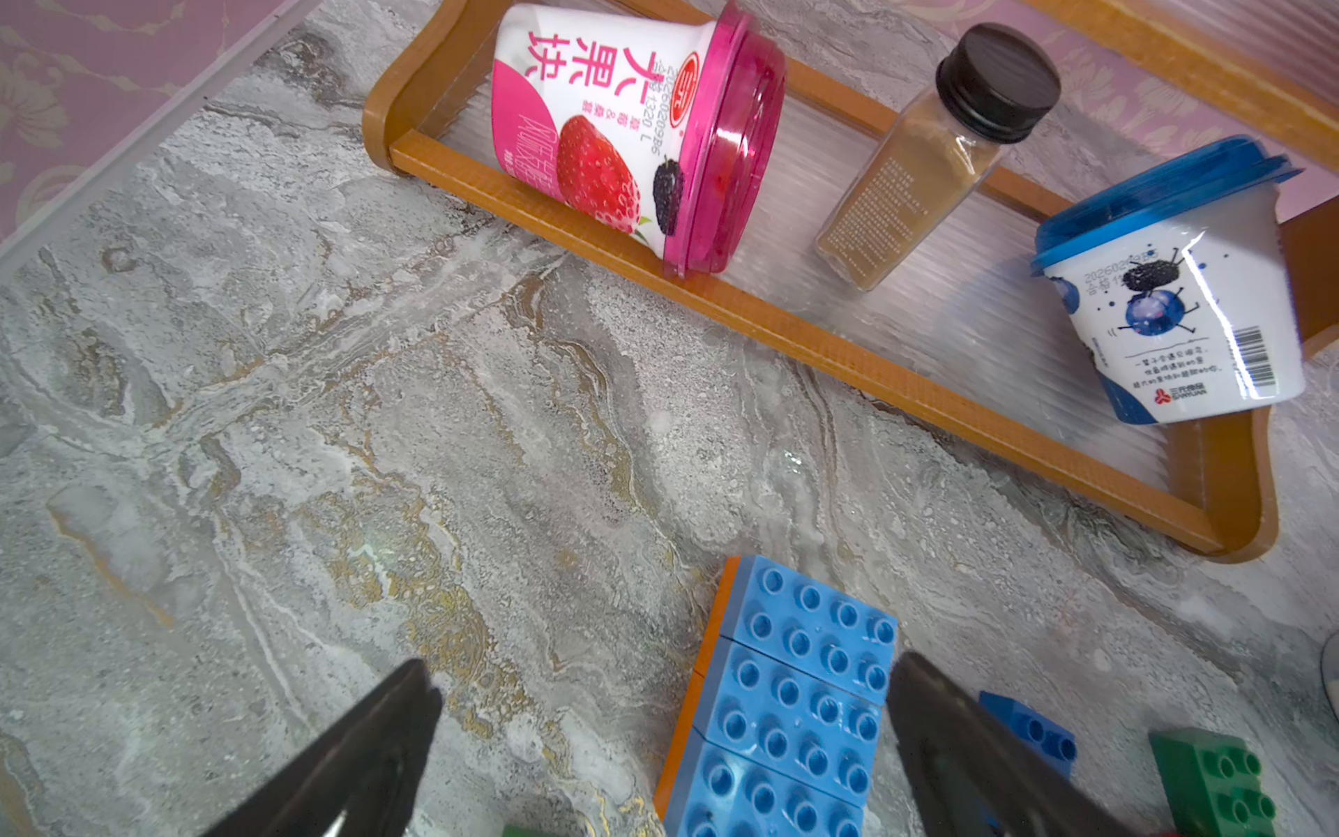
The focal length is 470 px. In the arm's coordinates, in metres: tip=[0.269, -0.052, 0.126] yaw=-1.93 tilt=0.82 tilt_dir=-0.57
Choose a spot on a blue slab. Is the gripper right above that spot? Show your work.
Blue slab: at (788, 614)
Spot straight below the gripper: (604, 628)
Gap right in the picture ≈ 0.066 m
Gap up in the picture ≈ 0.007 m
Picture right, in the arm's axes = (cos(yaw), sin(yaw)) = (cos(-1.93), sin(-1.93)) = (-0.352, -0.936)
Picture up, in the arm's axes = (-sin(yaw), cos(yaw)) = (0.936, -0.352)
Move = gap right × picture right + gap up × picture up = 0.066 × (-0.352, -0.936) + 0.007 × (0.936, -0.352) = (-0.017, -0.064) m
Goal = tip + move = (0.269, -0.052) + (-0.017, -0.064) = (0.252, -0.116) m
Length of the move = √((-0.017)² + (-0.064)²) = 0.066 m
Lined up (within 0.02 m)? 0.066 ≥ 0.02, so no
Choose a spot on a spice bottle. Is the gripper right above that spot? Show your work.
Spice bottle: at (992, 94)
Spot straight below the gripper: (604, 628)
Gap right in the picture ≈ 0.119 m
Gap up in the picture ≈ 0.173 m
Picture right, in the arm's axes = (cos(yaw), sin(yaw)) = (cos(-1.93), sin(-1.93)) = (-0.352, -0.936)
Picture up, in the arm's axes = (-sin(yaw), cos(yaw)) = (0.936, -0.352)
Move = gap right × picture right + gap up × picture up = 0.119 × (-0.352, -0.936) + 0.173 × (0.936, -0.352) = (0.120, -0.172) m
Goal = tip + move = (0.269, -0.052) + (0.120, -0.172) = (0.389, -0.224) m
Length of the move = √(0.120² + (-0.172)²) = 0.210 m
Lined up (within 0.02 m)? 0.210 ≥ 0.02, so no
